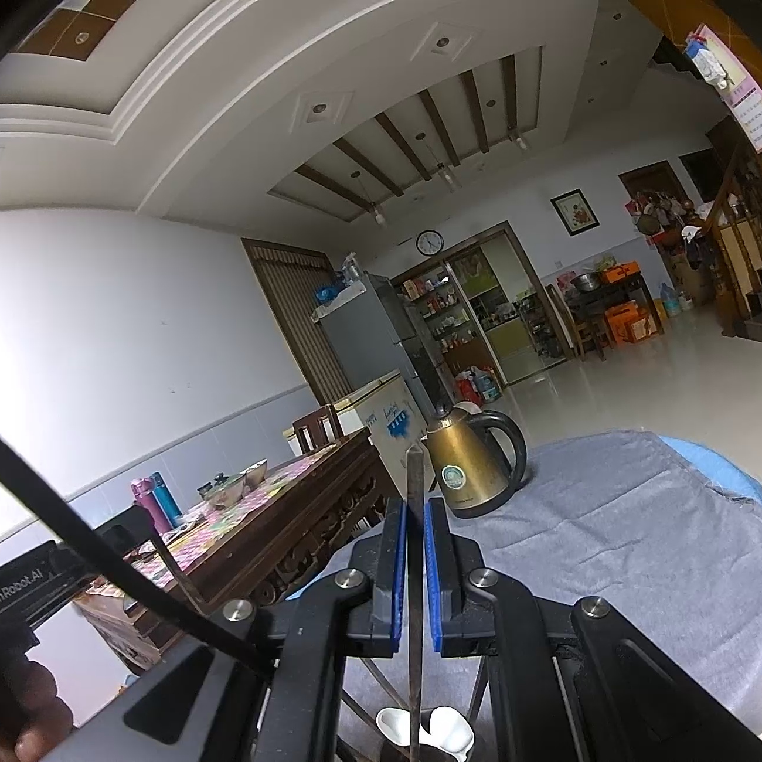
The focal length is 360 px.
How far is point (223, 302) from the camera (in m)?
2.27
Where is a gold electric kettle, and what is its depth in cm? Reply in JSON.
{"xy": [478, 480], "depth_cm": 70.8}
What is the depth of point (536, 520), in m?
0.59
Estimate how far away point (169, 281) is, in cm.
184.3
